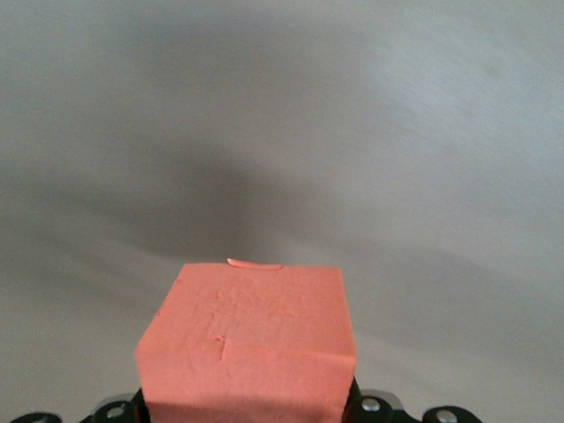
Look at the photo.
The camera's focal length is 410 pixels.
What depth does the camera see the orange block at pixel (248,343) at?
Around 11.4 cm
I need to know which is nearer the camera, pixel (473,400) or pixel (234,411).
Pixel (234,411)
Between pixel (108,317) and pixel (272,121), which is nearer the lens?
Pixel (272,121)
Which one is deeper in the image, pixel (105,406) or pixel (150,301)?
Pixel (150,301)
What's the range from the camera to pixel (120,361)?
Around 30.7 cm
